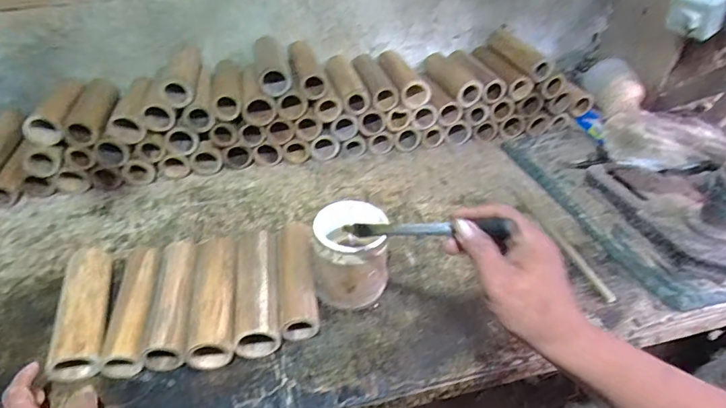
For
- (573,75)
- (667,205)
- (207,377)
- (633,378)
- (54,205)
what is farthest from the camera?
(573,75)

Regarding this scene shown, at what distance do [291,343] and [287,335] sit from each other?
16mm

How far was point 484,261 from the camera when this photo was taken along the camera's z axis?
14.47 inches

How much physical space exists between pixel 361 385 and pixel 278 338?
11.8 cm

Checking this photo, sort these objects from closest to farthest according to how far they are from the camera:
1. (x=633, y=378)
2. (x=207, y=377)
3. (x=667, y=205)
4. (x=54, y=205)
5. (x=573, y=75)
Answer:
(x=633, y=378)
(x=207, y=377)
(x=667, y=205)
(x=54, y=205)
(x=573, y=75)

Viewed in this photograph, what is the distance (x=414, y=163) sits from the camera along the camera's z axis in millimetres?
920

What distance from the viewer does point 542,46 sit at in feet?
3.539

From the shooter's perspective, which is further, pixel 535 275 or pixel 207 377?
pixel 207 377

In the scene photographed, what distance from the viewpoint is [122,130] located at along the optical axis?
0.782m

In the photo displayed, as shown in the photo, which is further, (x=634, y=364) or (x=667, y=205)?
(x=667, y=205)

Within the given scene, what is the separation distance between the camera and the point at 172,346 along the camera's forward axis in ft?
1.746

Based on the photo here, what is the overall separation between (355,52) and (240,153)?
331 mm

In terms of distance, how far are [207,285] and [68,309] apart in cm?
16.9

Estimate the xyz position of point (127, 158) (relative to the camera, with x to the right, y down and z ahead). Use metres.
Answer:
(-0.422, -0.081, 0.809)

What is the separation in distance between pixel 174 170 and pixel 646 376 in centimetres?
79.0

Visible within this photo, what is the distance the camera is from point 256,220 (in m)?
0.771

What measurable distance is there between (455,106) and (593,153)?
0.280 meters

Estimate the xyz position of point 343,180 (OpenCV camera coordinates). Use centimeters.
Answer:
(-3.8, -4.4, 86.5)

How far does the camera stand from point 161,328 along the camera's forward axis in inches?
21.74

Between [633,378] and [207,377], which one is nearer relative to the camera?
[633,378]

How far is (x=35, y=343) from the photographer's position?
59.2 centimetres

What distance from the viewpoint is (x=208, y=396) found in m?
0.533

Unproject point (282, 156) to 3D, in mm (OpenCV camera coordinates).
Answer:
(-159, -94, 895)
